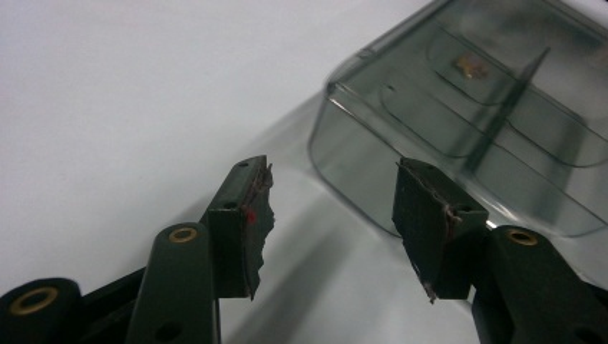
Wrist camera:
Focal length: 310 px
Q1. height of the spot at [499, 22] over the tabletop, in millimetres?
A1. 24 millimetres

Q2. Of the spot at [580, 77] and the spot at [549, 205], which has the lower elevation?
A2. The spot at [549, 205]

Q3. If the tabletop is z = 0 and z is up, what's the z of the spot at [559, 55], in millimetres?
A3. 25 millimetres

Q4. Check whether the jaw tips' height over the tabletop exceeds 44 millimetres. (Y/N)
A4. N

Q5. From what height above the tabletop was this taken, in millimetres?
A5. 121 millimetres

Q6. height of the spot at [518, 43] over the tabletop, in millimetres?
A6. 18 millimetres

